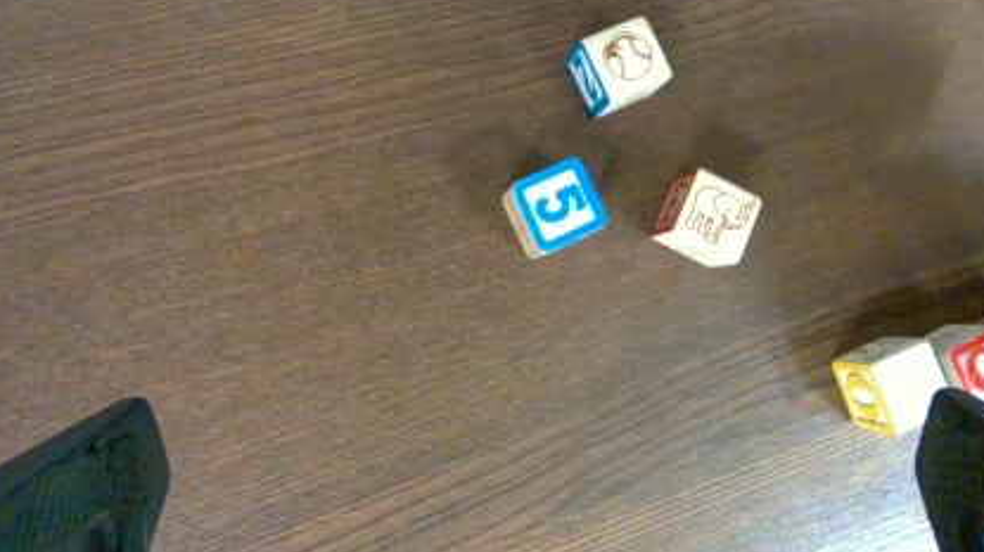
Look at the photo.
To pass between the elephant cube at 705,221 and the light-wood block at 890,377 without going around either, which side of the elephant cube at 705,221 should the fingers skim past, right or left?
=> right
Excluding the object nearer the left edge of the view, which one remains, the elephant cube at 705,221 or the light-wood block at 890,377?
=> the light-wood block
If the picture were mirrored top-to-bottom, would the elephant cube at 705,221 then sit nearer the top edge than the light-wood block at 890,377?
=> no
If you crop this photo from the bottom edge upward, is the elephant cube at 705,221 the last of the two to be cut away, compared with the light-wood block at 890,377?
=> yes
